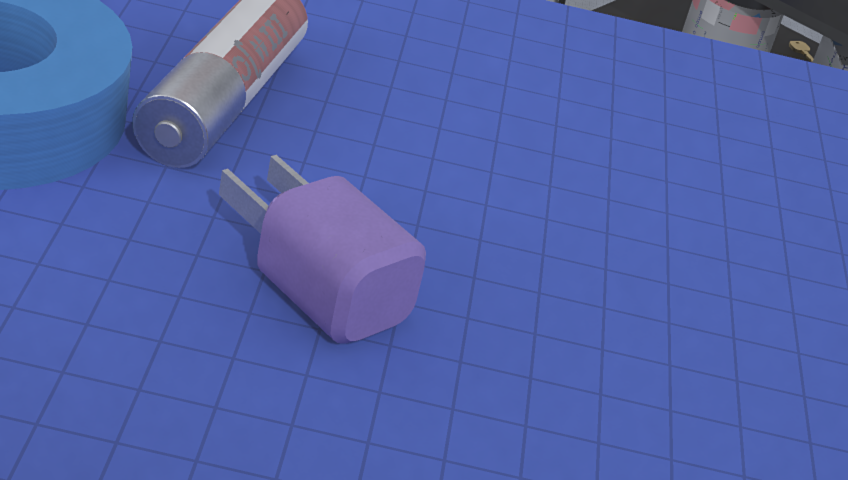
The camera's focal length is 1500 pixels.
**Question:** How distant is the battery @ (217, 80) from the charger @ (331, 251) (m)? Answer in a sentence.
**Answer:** I get 0.068 metres.

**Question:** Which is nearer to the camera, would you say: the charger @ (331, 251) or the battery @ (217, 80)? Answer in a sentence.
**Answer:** That would be the charger.

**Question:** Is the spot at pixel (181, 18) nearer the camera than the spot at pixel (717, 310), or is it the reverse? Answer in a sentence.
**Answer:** It's the spot at pixel (717, 310).

